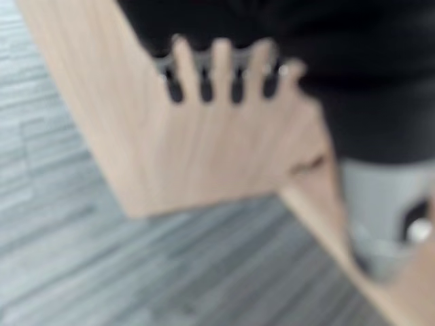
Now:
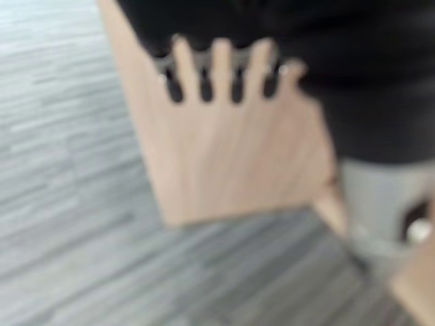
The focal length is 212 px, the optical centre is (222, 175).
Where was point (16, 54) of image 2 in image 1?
out of view
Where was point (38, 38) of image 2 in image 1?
out of view
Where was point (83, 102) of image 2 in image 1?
[40, 86]
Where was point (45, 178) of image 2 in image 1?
out of view
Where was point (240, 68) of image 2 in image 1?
on the gripper
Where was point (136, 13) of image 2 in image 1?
on the gripper
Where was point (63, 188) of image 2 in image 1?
[15, 180]
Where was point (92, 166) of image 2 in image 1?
[48, 155]
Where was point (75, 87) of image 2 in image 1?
[31, 68]
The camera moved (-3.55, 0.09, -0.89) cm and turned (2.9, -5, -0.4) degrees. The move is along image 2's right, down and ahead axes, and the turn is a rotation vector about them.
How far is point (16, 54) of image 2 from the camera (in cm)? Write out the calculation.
In image 1: out of view, so can't triangulate
Depth ≈ 100.5 cm
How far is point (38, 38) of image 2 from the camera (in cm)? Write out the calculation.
In image 1: out of view, so can't triangulate
Depth ≈ 112.6 cm
